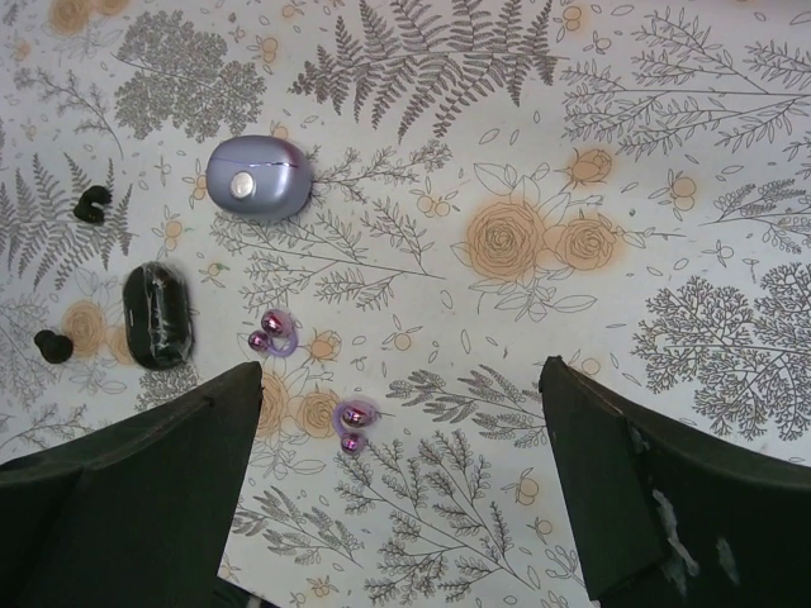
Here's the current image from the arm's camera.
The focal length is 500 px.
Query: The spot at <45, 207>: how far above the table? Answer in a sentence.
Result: Measured up from the table, the spot at <45, 207> is at 0.0 cm.
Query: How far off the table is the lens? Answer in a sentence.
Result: The lens's height over the table is 26.4 cm.
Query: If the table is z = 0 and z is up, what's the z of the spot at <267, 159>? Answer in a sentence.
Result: The spot at <267, 159> is 2.8 cm above the table.
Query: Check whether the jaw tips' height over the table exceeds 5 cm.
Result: Yes.
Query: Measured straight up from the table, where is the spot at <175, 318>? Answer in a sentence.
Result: Relative to the table, the height of the spot at <175, 318> is 1.6 cm.
